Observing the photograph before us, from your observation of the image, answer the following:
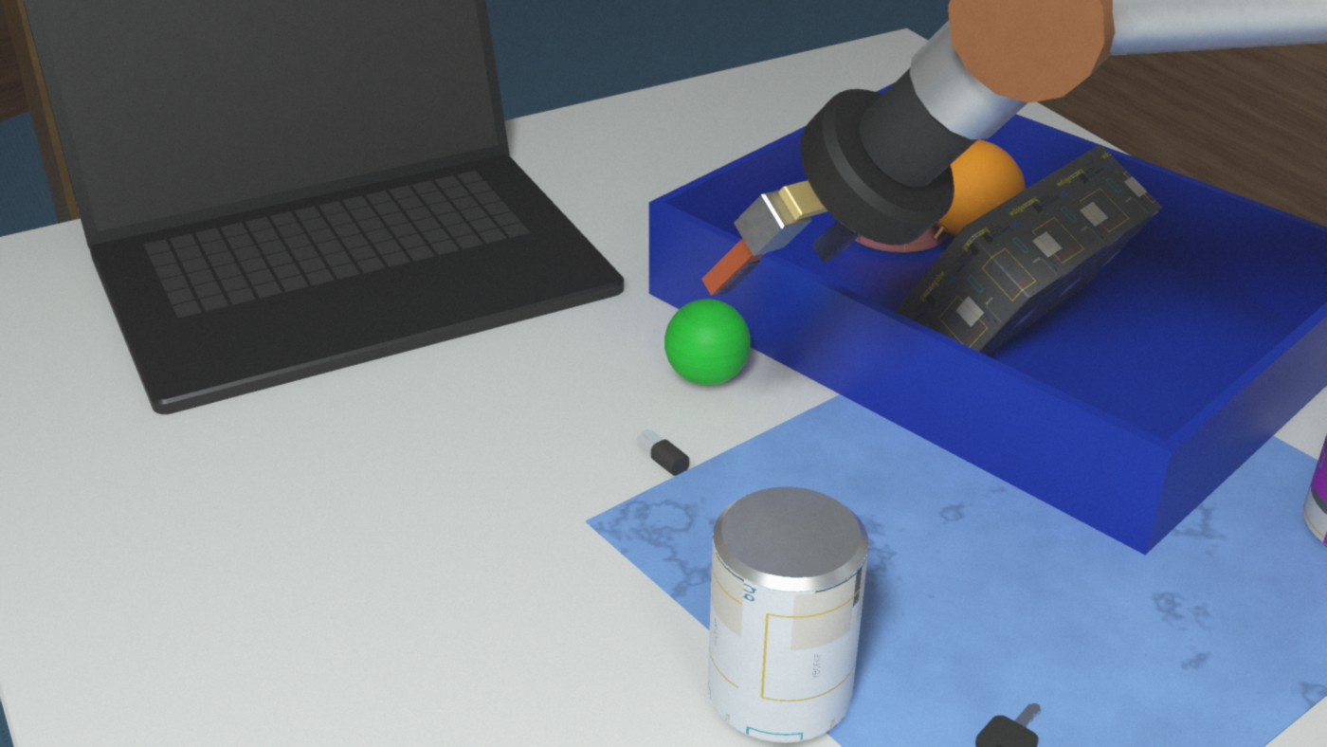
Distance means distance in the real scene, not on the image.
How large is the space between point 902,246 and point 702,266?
0.18 m

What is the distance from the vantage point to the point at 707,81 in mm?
1408

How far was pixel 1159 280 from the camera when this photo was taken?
3.672 ft

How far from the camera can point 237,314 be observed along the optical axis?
1.06 meters

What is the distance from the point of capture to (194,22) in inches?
44.25

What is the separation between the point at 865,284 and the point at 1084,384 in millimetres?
180

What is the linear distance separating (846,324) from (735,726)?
0.31 m

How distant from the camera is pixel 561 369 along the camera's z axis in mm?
1029

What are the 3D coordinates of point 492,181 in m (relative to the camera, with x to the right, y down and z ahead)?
(-0.137, -0.153, 1.222)

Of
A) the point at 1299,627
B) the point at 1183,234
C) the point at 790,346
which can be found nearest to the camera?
the point at 1299,627

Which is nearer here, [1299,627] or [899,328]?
[1299,627]

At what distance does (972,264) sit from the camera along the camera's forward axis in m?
0.96

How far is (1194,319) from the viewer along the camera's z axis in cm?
107.6

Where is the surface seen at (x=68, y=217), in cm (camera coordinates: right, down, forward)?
(-88.8, -23.3, 228.6)

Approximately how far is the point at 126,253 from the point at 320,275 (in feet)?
0.50

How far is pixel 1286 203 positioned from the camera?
4.352 feet

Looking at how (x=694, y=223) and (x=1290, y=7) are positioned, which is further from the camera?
(x=694, y=223)

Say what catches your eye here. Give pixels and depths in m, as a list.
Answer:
- ball (707, 342): 0.977 m
- plug (663, 452): 0.936 m
